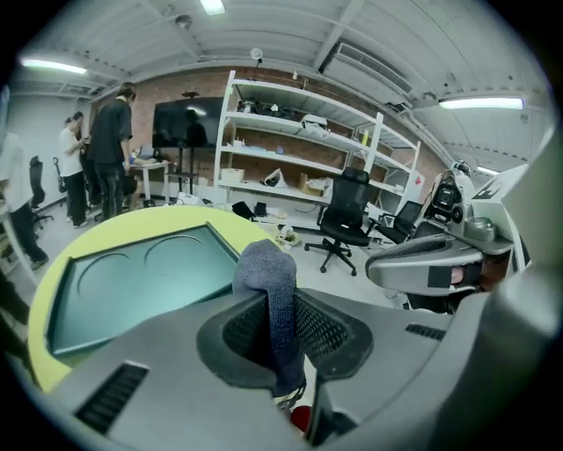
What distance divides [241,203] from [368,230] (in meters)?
1.55

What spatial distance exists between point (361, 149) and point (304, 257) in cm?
178.8

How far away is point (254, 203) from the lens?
250.9cm

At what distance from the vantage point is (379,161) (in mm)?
2049

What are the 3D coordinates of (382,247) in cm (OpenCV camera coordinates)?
(200.9, 47.6, 224.8)

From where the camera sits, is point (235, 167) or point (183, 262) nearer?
point (183, 262)

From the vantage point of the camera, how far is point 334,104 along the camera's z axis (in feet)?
4.37

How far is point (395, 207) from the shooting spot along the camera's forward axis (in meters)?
2.17

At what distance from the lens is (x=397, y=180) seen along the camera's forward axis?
7.012ft

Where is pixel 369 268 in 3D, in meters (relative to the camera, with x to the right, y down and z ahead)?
(0.088, 0.045, 0.115)

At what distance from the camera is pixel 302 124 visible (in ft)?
4.68

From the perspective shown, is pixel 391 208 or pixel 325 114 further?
pixel 391 208

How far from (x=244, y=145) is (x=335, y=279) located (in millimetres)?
1976

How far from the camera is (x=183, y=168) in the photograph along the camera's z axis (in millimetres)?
2036

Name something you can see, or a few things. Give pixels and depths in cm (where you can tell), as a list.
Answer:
- cloth (268, 277): 8.7 cm
- box (142, 283)

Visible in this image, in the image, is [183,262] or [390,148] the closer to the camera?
[183,262]

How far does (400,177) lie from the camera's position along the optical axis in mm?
2048

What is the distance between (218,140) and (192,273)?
181.1 cm
